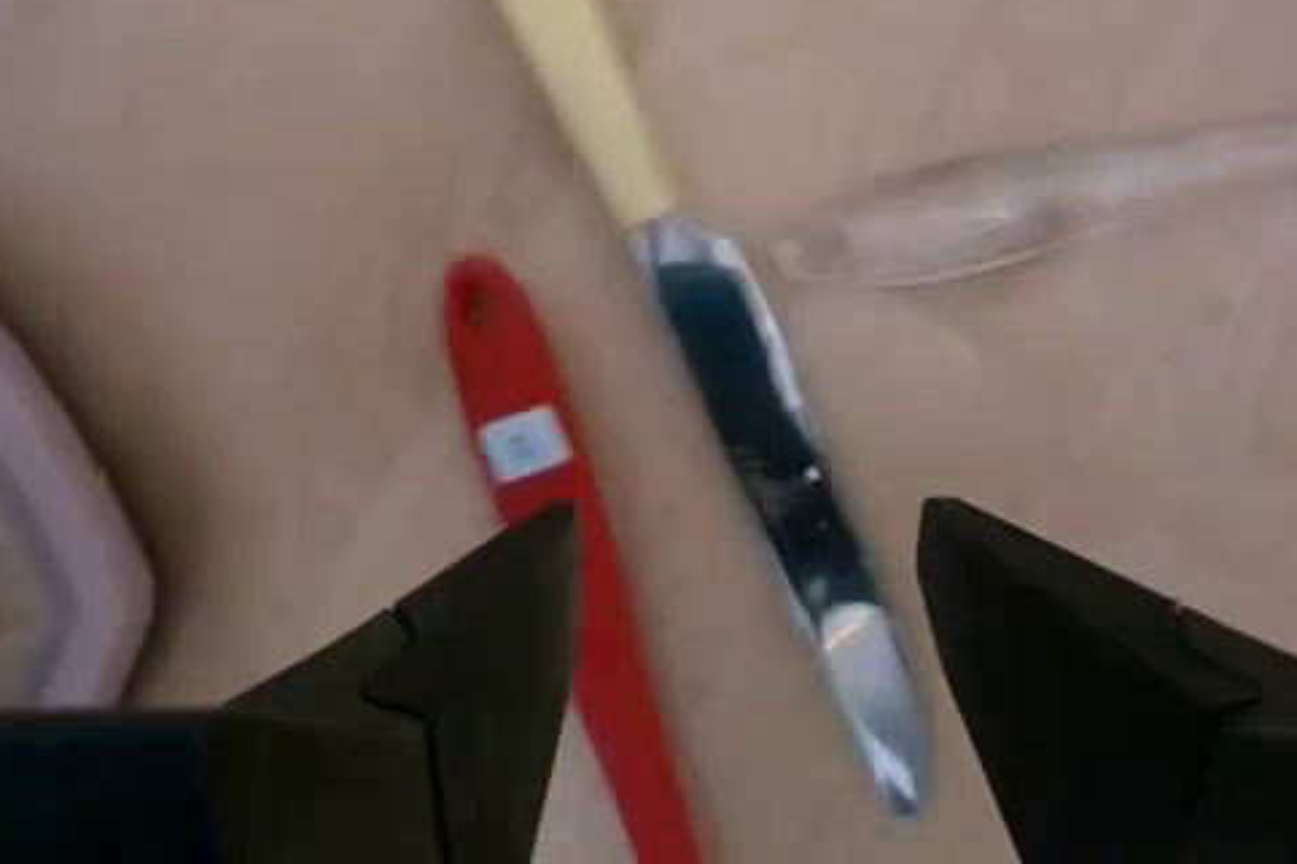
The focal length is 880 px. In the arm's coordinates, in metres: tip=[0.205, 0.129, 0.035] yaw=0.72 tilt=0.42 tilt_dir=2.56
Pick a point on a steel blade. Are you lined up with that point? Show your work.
Steel blade: pixel (725, 407)
Going straight down, the gripper lands at: (754, 504)
Offset right in the picture ≈ -0.004 m
Offset up in the picture ≈ 0.017 m
Picture right, in the arm's axes = (cos(yaw), sin(yaw)) = (cos(0.72), sin(0.72)) = (0.752, 0.659)
Picture up, in the arm's axes = (-sin(yaw), cos(yaw)) = (-0.659, 0.752)
Move = offset right * picture right + offset up * picture up = -0.004 * (0.752, 0.659) + 0.017 * (-0.659, 0.752) = (-0.014, 0.010) m
Goal = tip + move = (0.205, 0.129) + (-0.014, 0.010) = (0.191, 0.139) m
Distance to move = sqrt((-0.014)^2 + 0.010^2) = 0.017 m
Lined up (within 0.02 m)? 0.017 < 0.02, so yes
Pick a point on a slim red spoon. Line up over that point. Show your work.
Slim red spoon: pixel (617, 660)
Going straight down, the gripper lands at: (754, 504)
Offset right in the picture ≈ -0.022 m
Offset up in the picture ≈ -0.025 m
Picture right, in the arm's axes = (cos(yaw), sin(yaw)) = (cos(0.72), sin(0.72)) = (0.752, 0.659)
Picture up, in the arm's axes = (-sin(yaw), cos(yaw)) = (-0.659, 0.752)
Move = offset right * picture right + offset up * picture up = -0.022 * (0.752, 0.659) + (-0.025) * (-0.659, 0.752) = (0.000, -0.033) m
Goal = tip + move = (0.205, 0.129) + (0.000, -0.033) = (0.205, 0.096) m
Distance to move = sqrt(0.000^2 + (-0.033)^2) = 0.033 m
Lined up already (within 0.02 m)? 0.033 >= 0.02, so no
